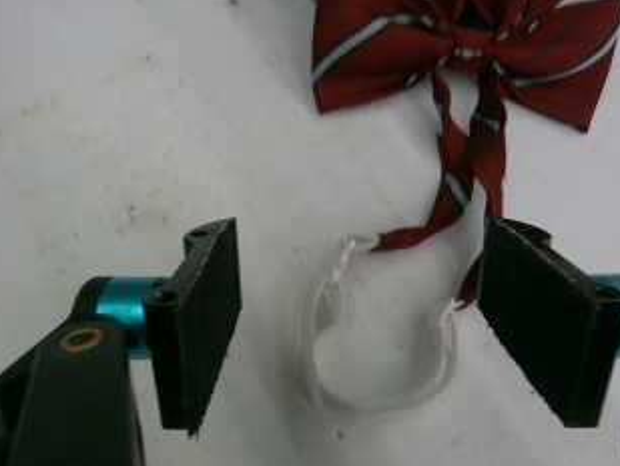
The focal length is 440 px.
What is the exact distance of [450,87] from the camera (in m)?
0.196

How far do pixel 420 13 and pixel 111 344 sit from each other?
6.56 inches

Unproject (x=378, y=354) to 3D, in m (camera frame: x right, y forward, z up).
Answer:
(0.024, 0.152, -0.042)

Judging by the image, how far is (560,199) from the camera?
17.7 cm

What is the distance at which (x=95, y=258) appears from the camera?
16.0 centimetres

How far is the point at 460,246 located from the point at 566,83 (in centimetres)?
8.9

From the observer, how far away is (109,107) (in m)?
0.185

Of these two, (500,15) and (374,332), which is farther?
(500,15)

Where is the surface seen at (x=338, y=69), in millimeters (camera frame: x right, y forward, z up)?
(12, 179, 67)

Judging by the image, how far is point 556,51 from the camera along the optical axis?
0.584 feet

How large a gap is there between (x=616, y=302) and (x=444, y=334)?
0.301 ft

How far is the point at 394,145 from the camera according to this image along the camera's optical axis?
0.183 metres

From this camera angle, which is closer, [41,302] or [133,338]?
[133,338]

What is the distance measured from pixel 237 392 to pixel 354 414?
39 millimetres

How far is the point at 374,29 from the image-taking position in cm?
17.0

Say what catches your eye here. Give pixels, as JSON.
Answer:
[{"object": "bow tie", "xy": [466, 47]}]

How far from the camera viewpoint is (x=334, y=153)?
0.593ft

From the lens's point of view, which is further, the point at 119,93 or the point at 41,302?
the point at 119,93
